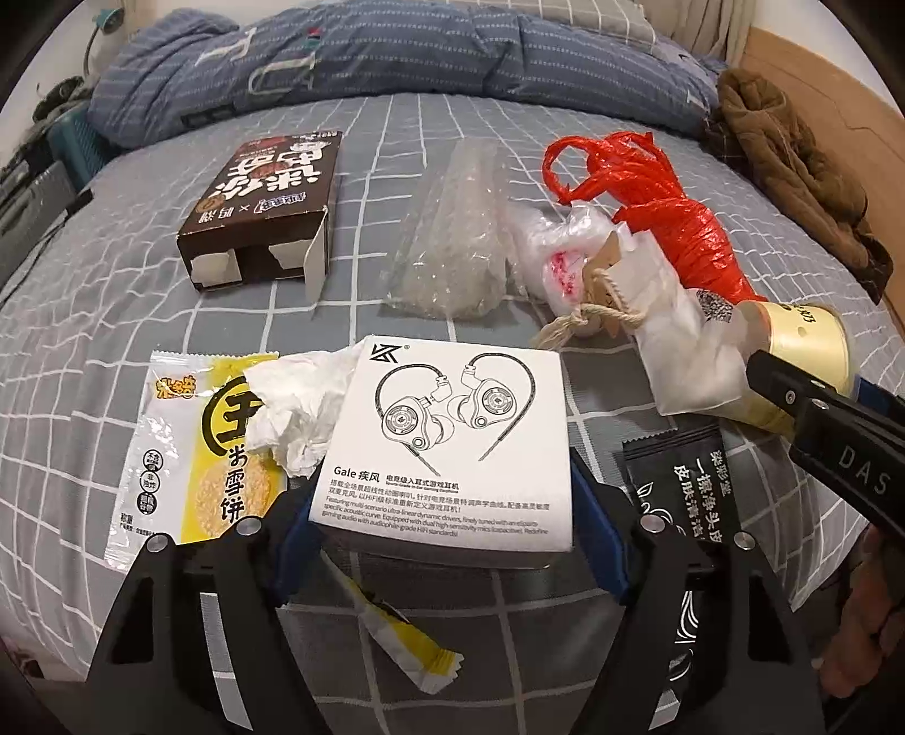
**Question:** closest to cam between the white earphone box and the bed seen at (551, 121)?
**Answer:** The white earphone box

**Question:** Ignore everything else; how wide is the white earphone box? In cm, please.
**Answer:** 6.8 centimetres

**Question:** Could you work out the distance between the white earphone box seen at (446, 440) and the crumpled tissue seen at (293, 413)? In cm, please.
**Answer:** 5.5 centimetres

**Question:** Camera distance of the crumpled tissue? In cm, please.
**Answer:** 11.2 centimetres

